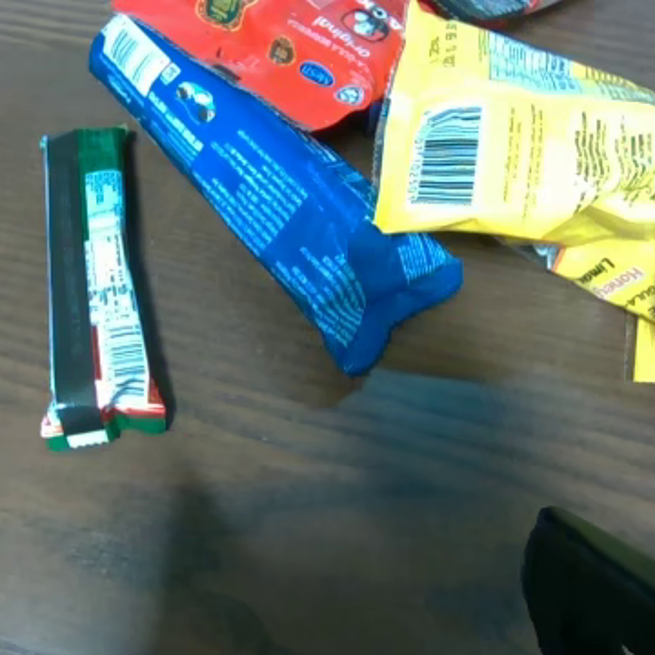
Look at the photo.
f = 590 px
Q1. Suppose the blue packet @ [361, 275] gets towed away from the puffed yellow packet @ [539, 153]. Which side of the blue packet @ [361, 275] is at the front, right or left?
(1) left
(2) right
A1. (1) left

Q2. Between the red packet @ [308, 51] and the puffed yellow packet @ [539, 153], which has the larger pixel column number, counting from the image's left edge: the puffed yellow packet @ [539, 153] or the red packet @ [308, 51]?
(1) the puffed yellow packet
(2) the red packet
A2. (1) the puffed yellow packet

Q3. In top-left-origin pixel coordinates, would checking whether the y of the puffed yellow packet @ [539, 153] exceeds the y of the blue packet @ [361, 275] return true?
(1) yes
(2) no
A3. (2) no

